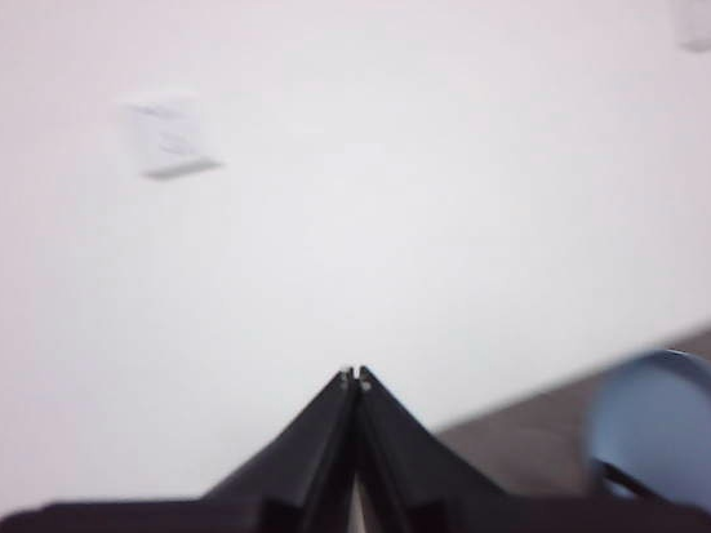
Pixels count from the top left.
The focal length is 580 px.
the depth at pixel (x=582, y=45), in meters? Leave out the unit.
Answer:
0.933
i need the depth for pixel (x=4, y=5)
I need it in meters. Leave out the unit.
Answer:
0.737
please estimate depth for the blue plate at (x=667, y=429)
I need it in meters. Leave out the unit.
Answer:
0.622
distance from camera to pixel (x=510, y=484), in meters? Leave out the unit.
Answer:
0.762
